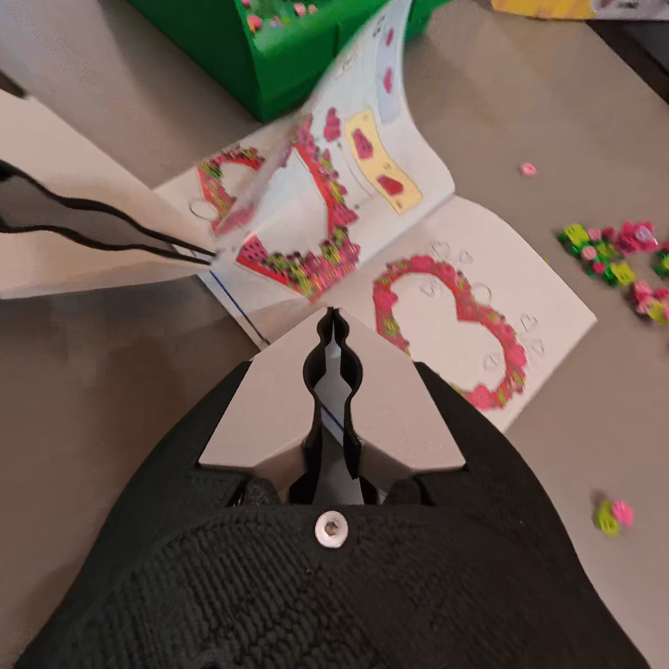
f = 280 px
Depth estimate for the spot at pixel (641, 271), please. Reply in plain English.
Maybe 7.5in.

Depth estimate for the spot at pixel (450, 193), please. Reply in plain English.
Maybe 7.8in.

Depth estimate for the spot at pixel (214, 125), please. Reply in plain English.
Maybe 8.0in.

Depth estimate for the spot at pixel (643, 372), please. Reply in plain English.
Maybe 6.7in.

